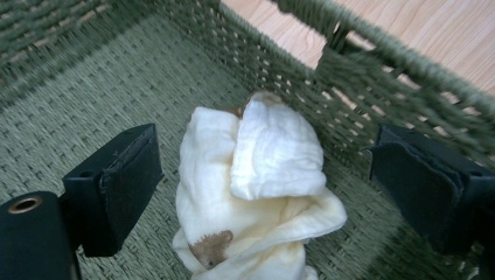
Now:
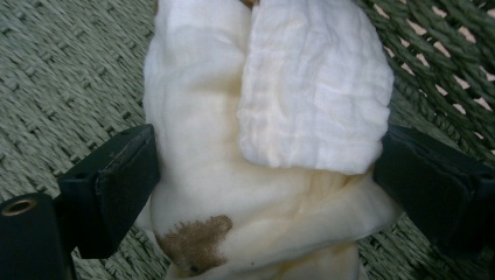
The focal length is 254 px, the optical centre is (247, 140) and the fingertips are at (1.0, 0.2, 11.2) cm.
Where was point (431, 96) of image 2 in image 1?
[355, 163]
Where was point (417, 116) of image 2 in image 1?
[350, 176]
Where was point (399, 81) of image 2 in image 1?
[336, 154]
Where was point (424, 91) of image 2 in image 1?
[352, 160]
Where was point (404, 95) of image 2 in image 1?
[341, 163]
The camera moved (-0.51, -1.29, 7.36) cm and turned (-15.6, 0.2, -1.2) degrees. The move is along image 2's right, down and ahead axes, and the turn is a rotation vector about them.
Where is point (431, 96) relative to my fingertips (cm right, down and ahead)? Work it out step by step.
Match in image 1: (355, 163)
Lens distortion: small
Without the rotation = (355, 163) rotated by (15.6, -0.2, 1.2) degrees = (355, 96)
Parallax in x = 355 − 431 = -76 px
Pixels from centre = 355 − 247 = 108 px
Depth = (focal length × move right − pixels from centre × move ahead) / parallax = (254 × (-0.51) − 108 × 7.36) / (-76) = (-129.54 − 794.88) / (-76) = -924.42 / (-76) = 12.2 cm
Right of the camera = (x − centre x) × depth / focal length = (431 − 247) × 12.2 / 254 = 8.8 cm
Down from the camera = (y − centre y) × depth / focal length = (96 − 140) × 12.2 / 254 = -2.1 cm
From the fingertips = (right, down, depth) − fingertips = (8.8, -2.1, 12.2) − (1.0, 0.2, 11.2) = (7.8, -2.3, 1.0) cm
Between the fingers? no
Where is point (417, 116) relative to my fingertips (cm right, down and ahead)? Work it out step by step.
Match in image 1: (350, 176)
Lens distortion: small
Without the rotation = (350, 176) rotated by (15.6, -0.2, 1.2) degrees = (349, 109)
Parallax in x = 349 − 417 = -68 px
Pixels from centre = 349 − 247 = 102 px
Depth = (focal length × move right − pixels from centre × move ahead) / parallax = (254 × (-0.51) − 102 × 7.36) / (-68) = (-129.54 − 750.72) / (-68) = -880.26 / (-68) = 12.9 cm
Right of the camera = (x − centre x) × depth / focal length = (417 − 247) × 12.9 / 254 = 8.6 cm
Down from the camera = (y − centre y) × depth / focal length = (116 − 140) × 12.9 / 254 = -1.2 cm
From the fingertips = (right, down, depth) − fingertips = (8.6, -1.2, 12.9) − (1.0, 0.2, 11.2) = (7.6, -1.4, 1.7) cm
Between the fingers? no
